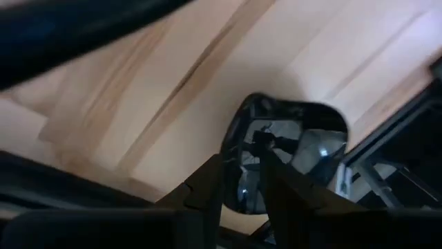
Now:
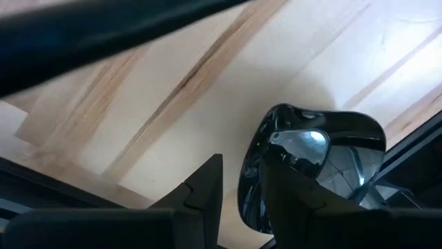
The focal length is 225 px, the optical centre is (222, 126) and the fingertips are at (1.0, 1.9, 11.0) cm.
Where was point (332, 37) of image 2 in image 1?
[312, 35]
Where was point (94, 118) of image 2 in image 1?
[106, 119]
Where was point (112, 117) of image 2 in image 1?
[120, 118]
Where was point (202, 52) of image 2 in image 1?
[199, 54]
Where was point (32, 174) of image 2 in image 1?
[55, 171]
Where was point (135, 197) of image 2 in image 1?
[145, 187]
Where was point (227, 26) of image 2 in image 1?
[219, 30]
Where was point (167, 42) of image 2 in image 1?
[168, 47]
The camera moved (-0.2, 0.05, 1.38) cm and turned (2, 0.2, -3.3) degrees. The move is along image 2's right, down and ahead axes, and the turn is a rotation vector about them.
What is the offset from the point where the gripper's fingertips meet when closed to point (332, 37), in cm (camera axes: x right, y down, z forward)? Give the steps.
Same point in image 1: (312, 35)
Lens distortion: small
Corrected for the turn = (312, 35) rotated by (-2, -0.2, 3.3) degrees = (315, 49)
Disparity in x = 315 - 332 = -17 px
Pixels from centre = 315 - 222 = 93 px
Depth = (focal length · move right - pixels from centre · move ahead) / disparity = (225 · (-0.2) - 93 · 1.38) / (-17) = (-45 - 128.34) / (-17) = -173.34 / (-17) = 10.2 cm
Right of the camera = (x - centre x) · depth / focal length = (332 - 222) · 10.2 / 225 = 5.0 cm
Down from the camera = (y - centre y) · depth / focal length = (37 - 126) · 10.2 / 225 = -4.0 cm
From the fingertips = (right, down, depth) - fingertips = (5.0, -4.0, 10.2) - (1.0, 1.9, 11.0) = (4.0, -5.9, -0.8) cm
Would closing now pinch that exact spot? no
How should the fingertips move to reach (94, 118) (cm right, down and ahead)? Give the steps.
Same point in image 1: (106, 119)
Lens distortion: small
Corrected for the turn = (106, 119) rotated by (-2, -0.2, 3.3) degrees = (105, 120)
Disparity in x = 105 - 94 = 11 px
Pixels from centre = 105 - 222 = -117 px
Depth = (focal length · move right - pixels from centre · move ahead) / disparity = (225 · (-0.2) - (-117) · 1.38) / 11 = (-45 - (-161.46)) / 11 = 116.46 / 11 = 10.6 cm
Right of the camera = (x - centre x) · depth / focal length = (94 - 222) · 10.6 / 225 = -6.0 cm
Down from the camera = (y - centre y) · depth / focal length = (118 - 126) · 10.6 / 225 = -0.4 cm
From the fingertips = (right, down, depth) - fingertips = (-6.0, -0.4, 10.6) - (1.0, 1.9, 11.0) = (-7.0, -2.3, -0.4) cm
Would closing now pinch that exact spot? no
